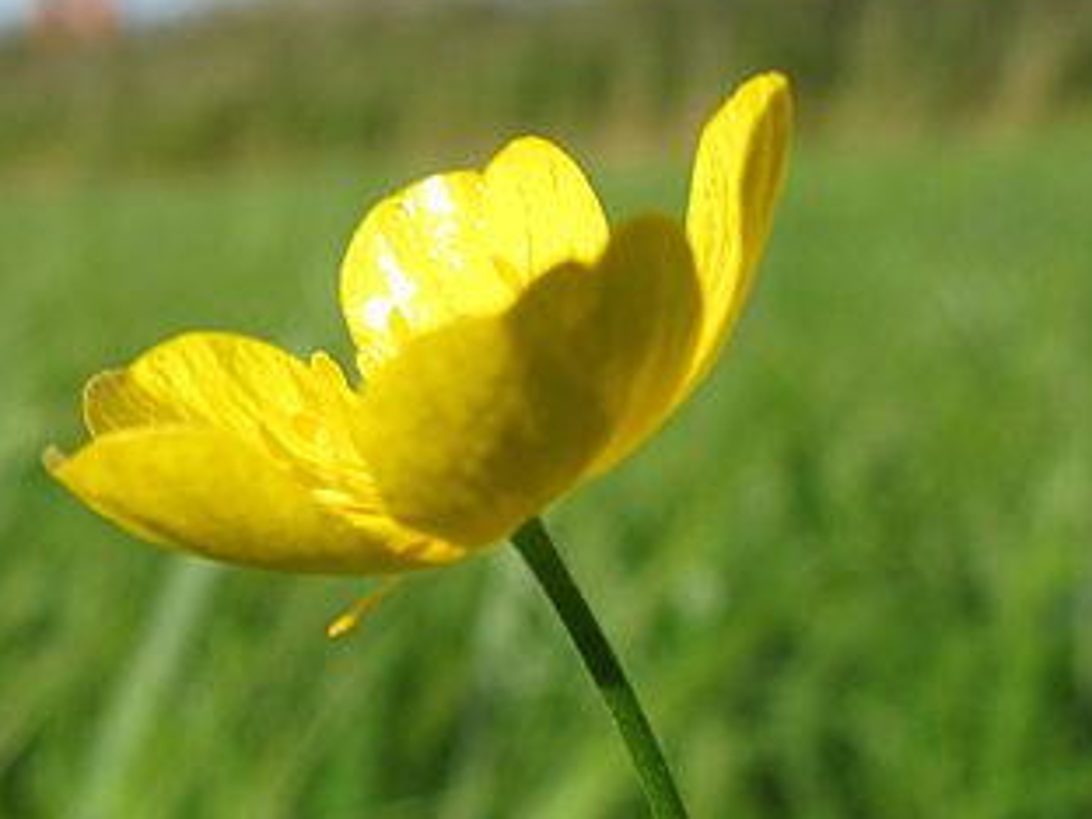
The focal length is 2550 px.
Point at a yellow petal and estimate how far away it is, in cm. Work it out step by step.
Position in the image: (225, 505)
Edge pixels: (43, 453), (453, 558)
Span in pixels = √((453 − 43)² + (558 − 453)²) = 423 px
Physical span ≈ 1.2 cm
Distance = focal length × physical span / span in pixels = 2550 × 1.2 / 423 = 7.2 cm
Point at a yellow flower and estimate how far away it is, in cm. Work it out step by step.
Position in the image: (442, 369)
Edge pixels: (120, 523), (778, 194)
Span in pixels = √((778 − 120)² + (523 − 194)²) = 736 px
Physical span ≈ 2.3 cm
Distance = focal length × physical span / span in pixels = 2550 × 2.3 / 736 = 8.0 cm
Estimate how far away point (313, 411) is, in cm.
9.2
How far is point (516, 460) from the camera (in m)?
0.080
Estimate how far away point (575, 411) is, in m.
0.080
